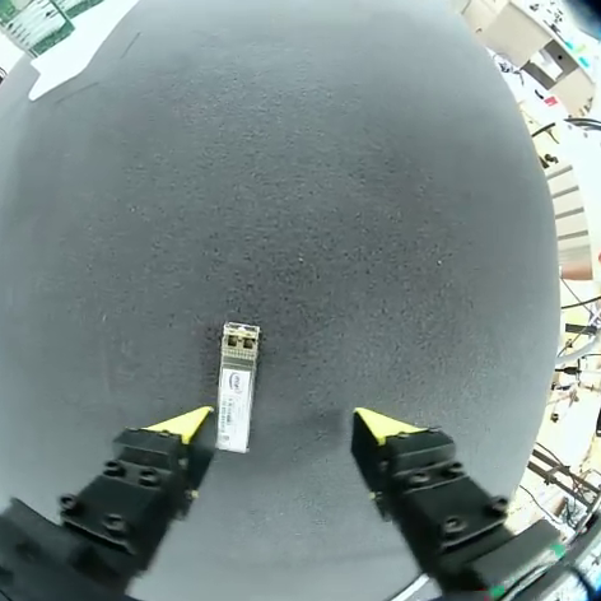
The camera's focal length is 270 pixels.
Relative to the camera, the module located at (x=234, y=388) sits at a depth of 10 centimeters.
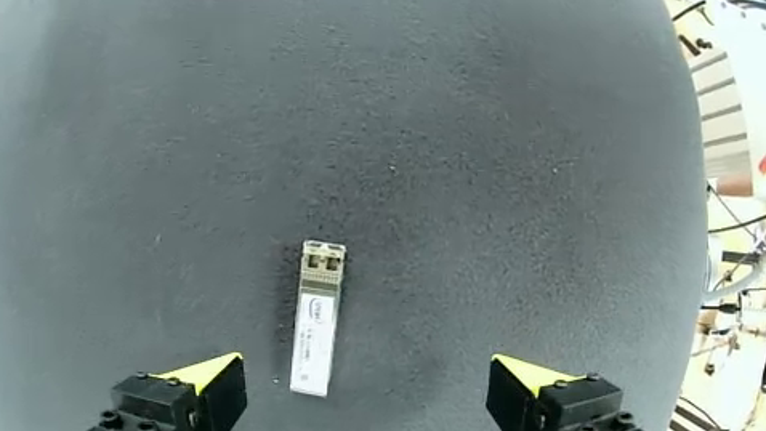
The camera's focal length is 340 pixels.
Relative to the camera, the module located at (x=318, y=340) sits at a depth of 11 centimeters.
